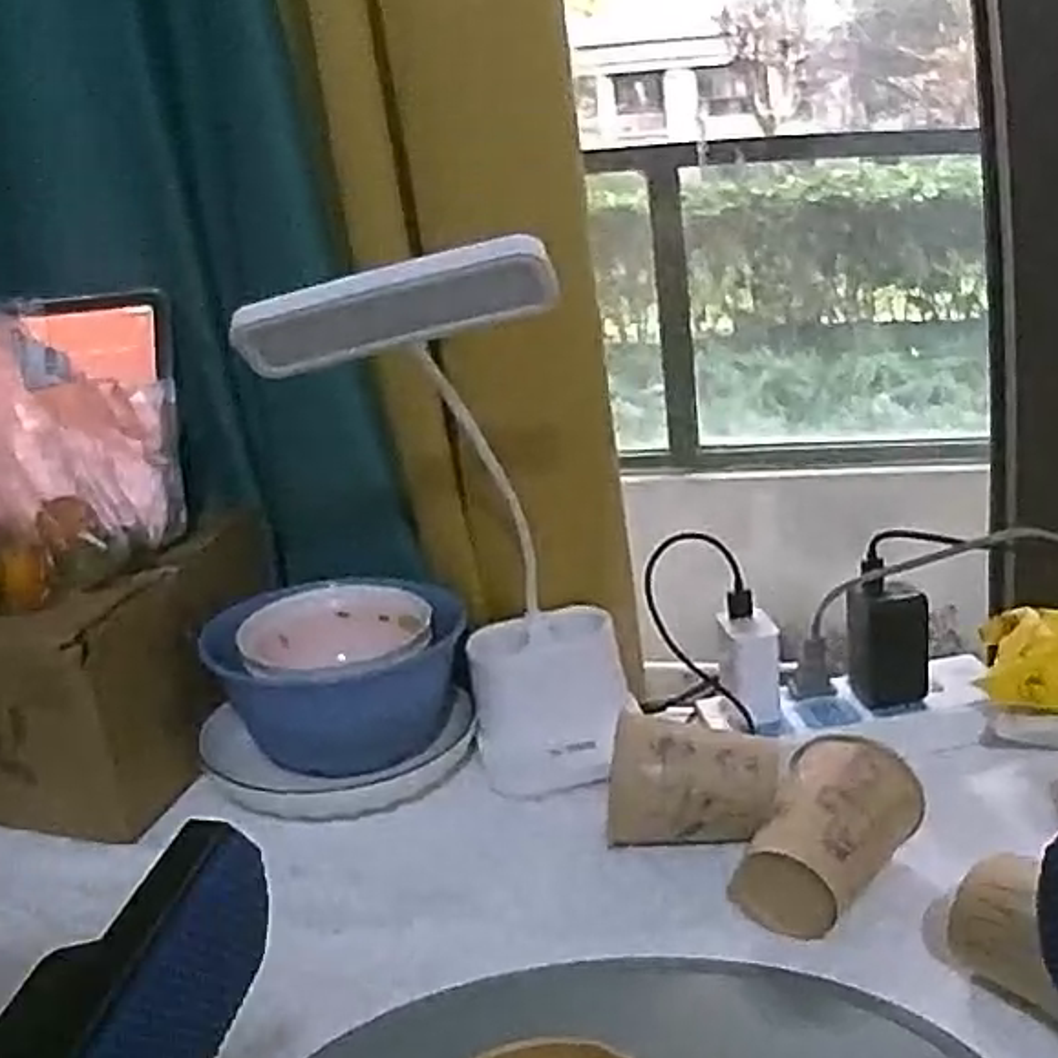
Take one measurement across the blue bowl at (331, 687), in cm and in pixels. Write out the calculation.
Real size ≈ 13.5 cm
Edge pixels: (221, 690), (454, 674)
Size in the image = √((454 − 221)² + (690 − 674)²) = 234 px
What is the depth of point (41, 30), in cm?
61.7
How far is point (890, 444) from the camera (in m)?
2.18
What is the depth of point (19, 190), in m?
0.66
